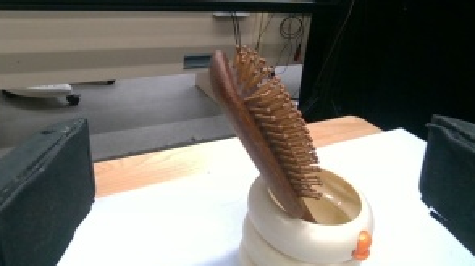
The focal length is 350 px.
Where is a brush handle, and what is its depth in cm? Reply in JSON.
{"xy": [223, 83], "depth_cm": 20.4}
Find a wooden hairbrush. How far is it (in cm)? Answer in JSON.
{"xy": [254, 97], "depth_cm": 20.8}
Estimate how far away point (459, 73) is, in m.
1.26
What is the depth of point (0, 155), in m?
1.40
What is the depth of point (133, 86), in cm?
216.1
